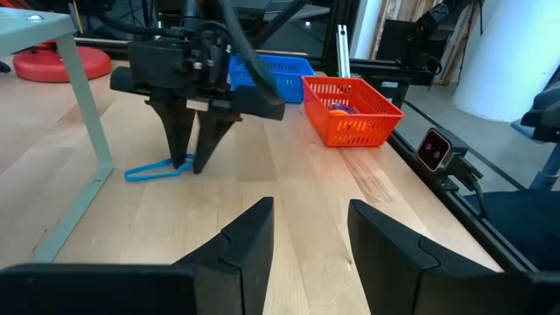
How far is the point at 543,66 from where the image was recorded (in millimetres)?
2526

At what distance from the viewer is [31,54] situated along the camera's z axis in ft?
1.632

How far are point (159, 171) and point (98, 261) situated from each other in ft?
0.391

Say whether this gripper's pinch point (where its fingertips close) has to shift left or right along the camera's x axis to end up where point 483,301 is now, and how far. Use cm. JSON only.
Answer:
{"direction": "right", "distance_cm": 2.1}

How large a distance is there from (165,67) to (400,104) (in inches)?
27.36

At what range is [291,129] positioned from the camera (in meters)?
0.437

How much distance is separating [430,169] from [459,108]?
331.7cm

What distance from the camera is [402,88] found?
29.91 inches

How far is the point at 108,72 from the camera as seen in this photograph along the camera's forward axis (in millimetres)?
550

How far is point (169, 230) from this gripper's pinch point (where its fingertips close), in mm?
185

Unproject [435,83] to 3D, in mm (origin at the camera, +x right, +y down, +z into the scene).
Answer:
(1999, -1004, 3683)

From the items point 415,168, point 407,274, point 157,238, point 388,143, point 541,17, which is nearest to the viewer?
point 407,274

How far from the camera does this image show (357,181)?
1.128 ft

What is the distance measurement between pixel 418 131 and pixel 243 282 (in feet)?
8.847

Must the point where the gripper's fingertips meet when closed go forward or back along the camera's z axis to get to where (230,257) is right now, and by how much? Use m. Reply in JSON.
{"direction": "back", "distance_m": 0.048}

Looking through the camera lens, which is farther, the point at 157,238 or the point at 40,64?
the point at 40,64

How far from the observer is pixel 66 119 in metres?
0.390

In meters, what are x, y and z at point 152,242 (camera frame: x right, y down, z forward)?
(-0.110, 0.070, 0.238)

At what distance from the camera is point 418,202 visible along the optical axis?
324 mm

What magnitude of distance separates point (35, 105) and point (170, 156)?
0.819 ft

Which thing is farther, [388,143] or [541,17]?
[541,17]

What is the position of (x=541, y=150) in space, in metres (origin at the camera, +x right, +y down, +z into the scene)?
(2.220, -0.080, 2.405)

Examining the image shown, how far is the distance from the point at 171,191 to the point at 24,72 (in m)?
0.412

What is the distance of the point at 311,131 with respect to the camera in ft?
1.438

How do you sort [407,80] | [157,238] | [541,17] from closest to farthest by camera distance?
[157,238] → [407,80] → [541,17]

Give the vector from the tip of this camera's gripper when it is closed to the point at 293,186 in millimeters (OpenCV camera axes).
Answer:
(2, 11, 211)
